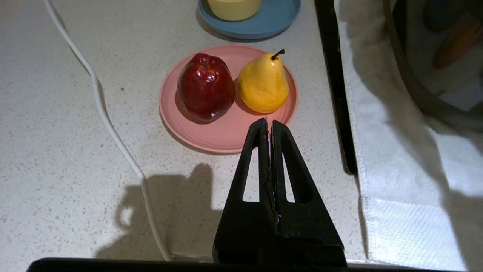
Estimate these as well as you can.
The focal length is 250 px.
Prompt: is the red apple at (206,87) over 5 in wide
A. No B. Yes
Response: A

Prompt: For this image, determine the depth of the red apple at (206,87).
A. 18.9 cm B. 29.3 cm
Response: B

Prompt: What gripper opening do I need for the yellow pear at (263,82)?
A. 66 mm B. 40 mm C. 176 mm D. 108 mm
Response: A

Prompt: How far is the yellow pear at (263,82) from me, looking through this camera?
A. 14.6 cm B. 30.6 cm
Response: B

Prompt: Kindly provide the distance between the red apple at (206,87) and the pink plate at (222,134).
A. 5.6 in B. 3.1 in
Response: B

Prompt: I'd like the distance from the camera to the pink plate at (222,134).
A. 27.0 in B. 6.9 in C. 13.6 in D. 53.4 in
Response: C

